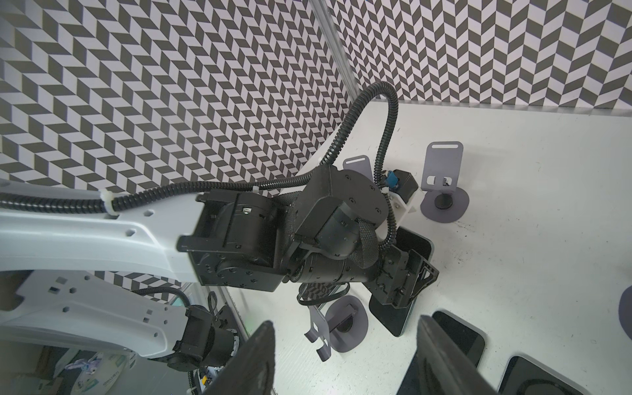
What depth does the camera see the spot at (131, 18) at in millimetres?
~432 mm

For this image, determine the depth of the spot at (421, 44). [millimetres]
~531 mm

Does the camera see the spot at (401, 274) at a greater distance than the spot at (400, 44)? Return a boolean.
False

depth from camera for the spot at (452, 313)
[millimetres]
~329 mm

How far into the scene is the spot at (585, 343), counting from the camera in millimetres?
~253 mm

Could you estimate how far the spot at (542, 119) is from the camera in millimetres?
~430 mm

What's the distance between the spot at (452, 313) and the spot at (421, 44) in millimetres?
~560 mm

